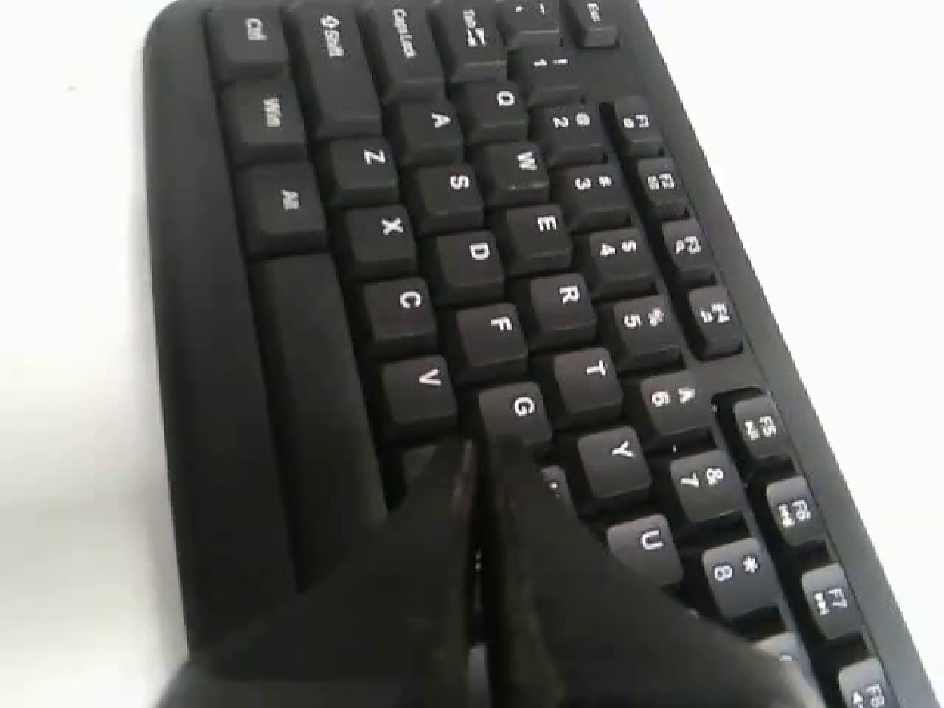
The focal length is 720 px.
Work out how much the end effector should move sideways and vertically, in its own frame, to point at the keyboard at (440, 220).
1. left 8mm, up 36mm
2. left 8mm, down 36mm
1.
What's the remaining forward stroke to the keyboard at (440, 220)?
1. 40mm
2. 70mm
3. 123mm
2.
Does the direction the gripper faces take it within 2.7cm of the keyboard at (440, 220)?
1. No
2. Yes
1.
